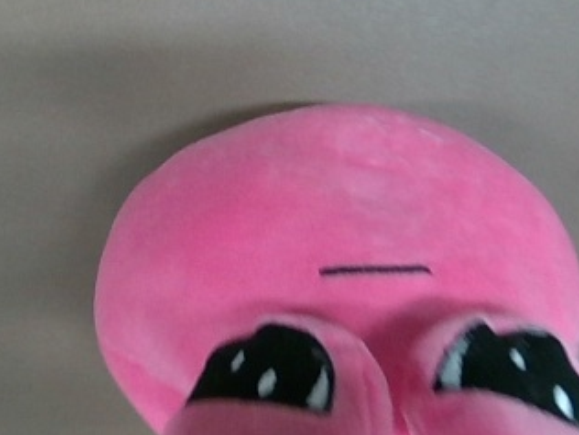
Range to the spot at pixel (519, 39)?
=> Approximately 31.1 cm
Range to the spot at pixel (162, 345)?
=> Approximately 23.8 cm
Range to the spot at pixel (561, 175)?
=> Approximately 32.8 cm
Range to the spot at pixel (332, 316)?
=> Approximately 21.6 cm
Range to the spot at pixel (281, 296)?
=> Approximately 22.2 cm
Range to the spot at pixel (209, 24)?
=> Approximately 30.8 cm
